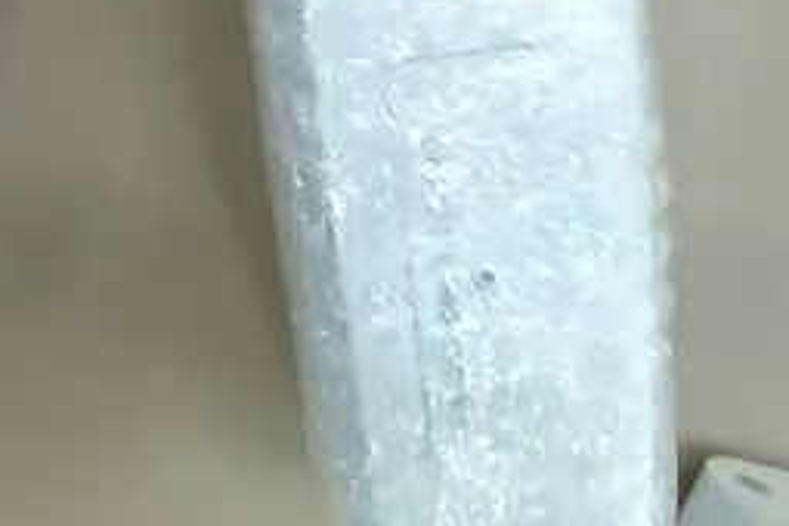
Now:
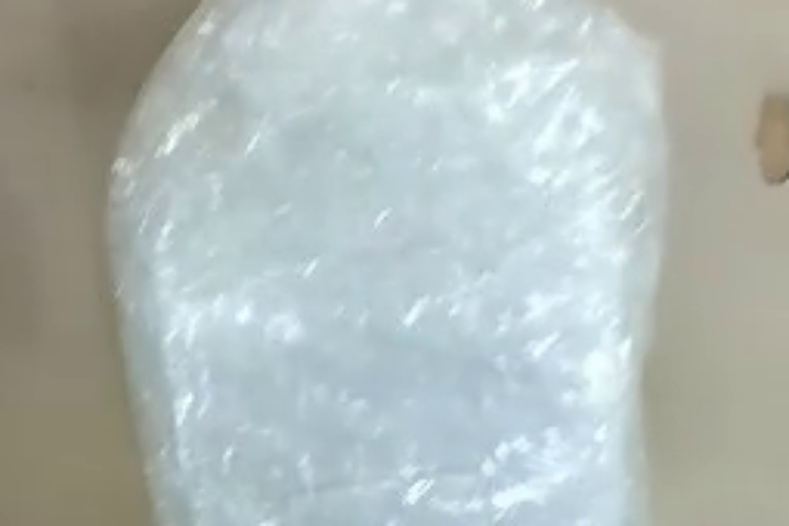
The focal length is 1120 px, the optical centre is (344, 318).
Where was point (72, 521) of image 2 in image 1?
[149, 242]
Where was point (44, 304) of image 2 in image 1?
[126, 41]
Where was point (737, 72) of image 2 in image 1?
out of view
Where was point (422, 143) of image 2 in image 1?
out of view
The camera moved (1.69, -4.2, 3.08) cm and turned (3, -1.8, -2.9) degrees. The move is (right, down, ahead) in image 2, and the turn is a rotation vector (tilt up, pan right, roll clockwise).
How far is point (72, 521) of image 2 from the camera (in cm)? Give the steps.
Same point in image 1: (149, 242)
Lens distortion: too large to triangulate
Depth by eye ≈ 19.6 cm
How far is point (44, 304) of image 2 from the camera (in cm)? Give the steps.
Same point in image 1: (126, 41)
Lens distortion: too large to triangulate
Depth by eye ≈ 18.2 cm
